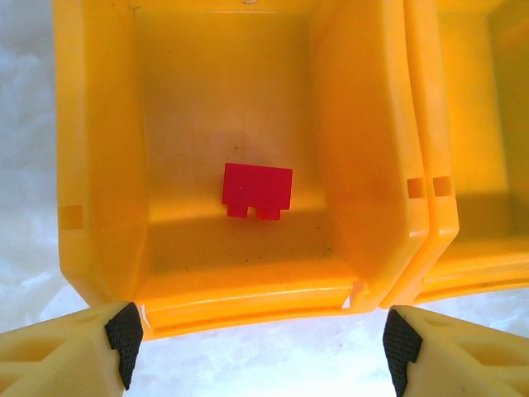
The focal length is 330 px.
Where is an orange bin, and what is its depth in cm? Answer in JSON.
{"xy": [177, 88], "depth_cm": 17.9}
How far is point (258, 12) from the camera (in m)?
0.19
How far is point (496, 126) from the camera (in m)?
0.20
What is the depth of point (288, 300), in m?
0.14
